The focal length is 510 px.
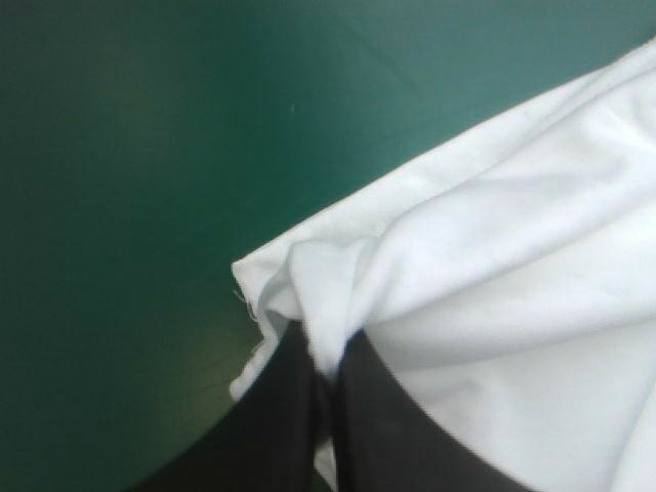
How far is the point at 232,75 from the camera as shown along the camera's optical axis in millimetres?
178

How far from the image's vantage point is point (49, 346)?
0.187 meters

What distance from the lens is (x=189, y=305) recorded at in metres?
0.177

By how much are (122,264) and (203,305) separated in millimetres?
34

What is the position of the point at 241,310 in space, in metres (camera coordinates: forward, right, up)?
(0.173, -0.028, -0.030)

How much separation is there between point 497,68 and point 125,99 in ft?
0.424

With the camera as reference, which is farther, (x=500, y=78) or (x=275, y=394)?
(x=500, y=78)

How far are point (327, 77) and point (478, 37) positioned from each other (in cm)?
5.0

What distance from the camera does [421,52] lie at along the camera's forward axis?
0.167m

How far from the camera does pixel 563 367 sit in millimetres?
140

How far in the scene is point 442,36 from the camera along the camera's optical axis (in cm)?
16.6

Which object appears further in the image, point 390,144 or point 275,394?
point 390,144

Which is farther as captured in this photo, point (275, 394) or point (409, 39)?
point (409, 39)

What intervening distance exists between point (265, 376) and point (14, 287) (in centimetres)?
14.5

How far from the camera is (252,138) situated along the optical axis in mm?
176

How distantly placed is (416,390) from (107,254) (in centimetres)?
11.7

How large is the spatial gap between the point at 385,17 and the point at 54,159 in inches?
5.10

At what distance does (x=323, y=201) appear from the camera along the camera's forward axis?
16.9 cm

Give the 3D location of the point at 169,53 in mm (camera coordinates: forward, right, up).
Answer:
(183, -55, 60)

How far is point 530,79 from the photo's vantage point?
6.31 inches

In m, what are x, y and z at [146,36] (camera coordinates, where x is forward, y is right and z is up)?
(0.185, -0.064, 0.067)
